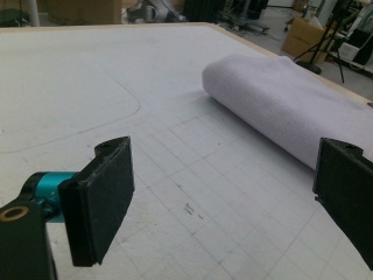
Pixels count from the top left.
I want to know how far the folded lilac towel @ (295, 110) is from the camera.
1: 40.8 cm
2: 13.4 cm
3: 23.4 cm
3
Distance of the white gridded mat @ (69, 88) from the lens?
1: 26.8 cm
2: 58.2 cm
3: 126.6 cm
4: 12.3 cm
1
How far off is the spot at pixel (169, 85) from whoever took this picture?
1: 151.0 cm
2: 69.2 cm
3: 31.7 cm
3
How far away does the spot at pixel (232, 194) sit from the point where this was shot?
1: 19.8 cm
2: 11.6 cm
1
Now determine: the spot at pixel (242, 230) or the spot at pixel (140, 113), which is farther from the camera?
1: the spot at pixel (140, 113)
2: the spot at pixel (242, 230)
1
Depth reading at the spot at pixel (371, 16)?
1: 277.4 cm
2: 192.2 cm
1
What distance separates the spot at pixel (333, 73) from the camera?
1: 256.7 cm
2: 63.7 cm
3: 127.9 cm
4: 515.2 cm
1
